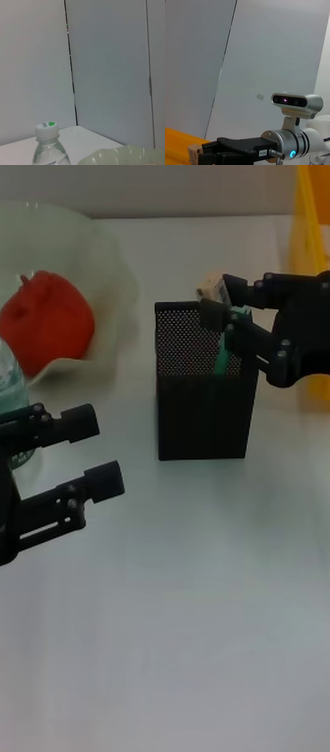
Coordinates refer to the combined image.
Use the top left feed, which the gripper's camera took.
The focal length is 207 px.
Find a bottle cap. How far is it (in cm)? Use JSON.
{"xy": [47, 127], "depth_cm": 28.9}
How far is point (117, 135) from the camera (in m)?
0.68
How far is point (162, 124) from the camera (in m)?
0.52
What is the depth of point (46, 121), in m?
0.82
